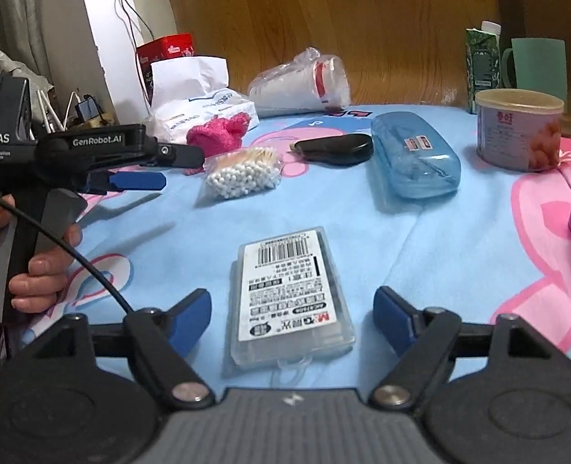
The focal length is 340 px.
Q: When you look at this picture and think about how far things are from the camera, which would you say is nearer, the pink cloth at <220, 134> or the swabs at <245, 176>?
A: the swabs
Q: How much distance lies between the green carton at <481, 66> and the pink cloth at <220, 134>, point to point? Answer in inches. Roughly is fine.
A: 14 inches
Q: Find the distance between the point at <33, 259> and the round tin at <517, 130>. Answer in inches. Roughly is fine.
A: 15 inches
Q: Can you measure the green mug at <538, 66> to the swabs at <245, 176>? Answer in inches. Roughly is fine.
A: 15 inches
Q: Ranking the point at <156, 316> and the green mug at <538, 66> by distance from the camera, which comes out farther?
A: the green mug at <538, 66>
Q: Please give distance of the point at <558, 228> from the point at <156, 316>. Answer in inches. Roughly is fine.
A: 9 inches
